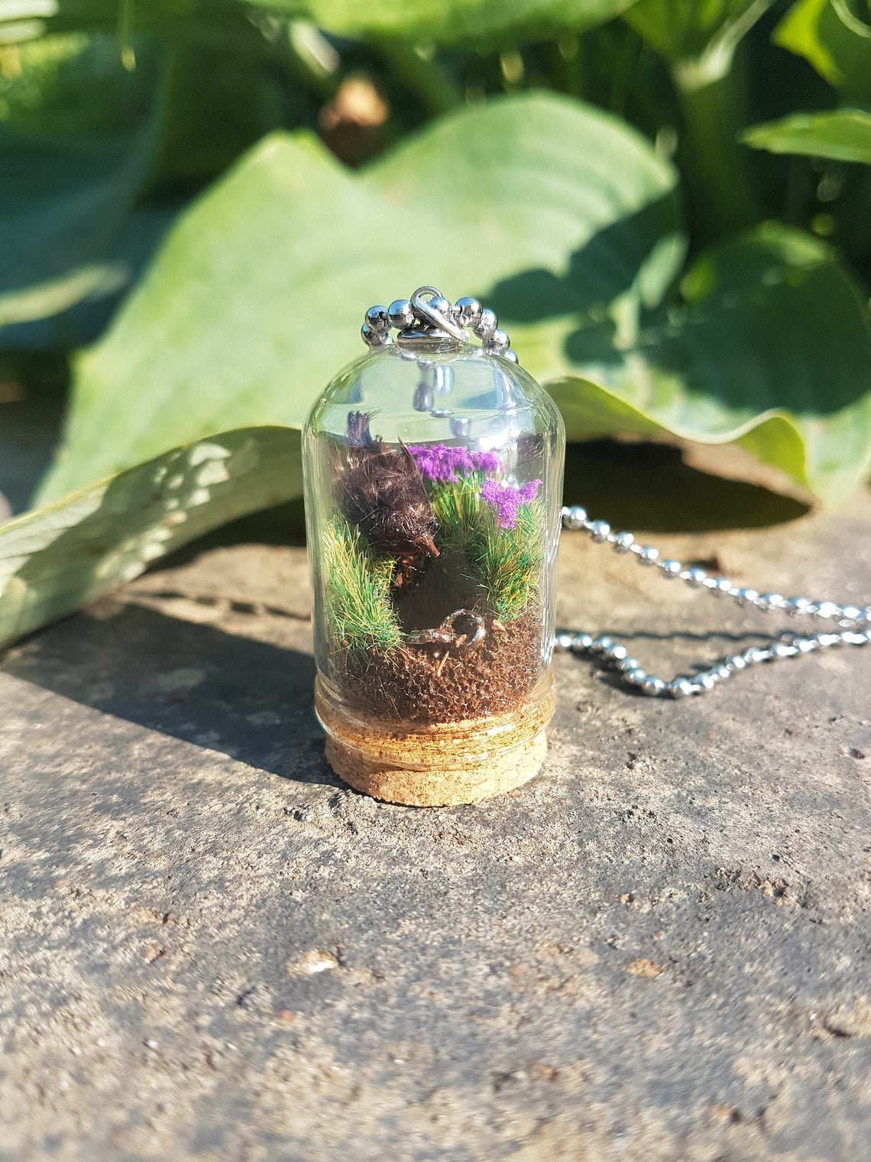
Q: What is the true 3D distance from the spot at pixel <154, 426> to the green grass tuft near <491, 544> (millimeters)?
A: 64 mm
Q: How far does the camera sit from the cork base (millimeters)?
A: 147 mm
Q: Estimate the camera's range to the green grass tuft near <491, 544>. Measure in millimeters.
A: 148 mm
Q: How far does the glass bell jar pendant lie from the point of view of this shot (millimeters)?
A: 146 mm
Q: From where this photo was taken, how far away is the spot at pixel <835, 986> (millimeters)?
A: 128 mm
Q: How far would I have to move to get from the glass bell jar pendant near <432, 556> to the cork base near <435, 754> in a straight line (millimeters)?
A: 19 mm
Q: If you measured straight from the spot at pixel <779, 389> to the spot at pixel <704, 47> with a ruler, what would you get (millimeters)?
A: 51 mm
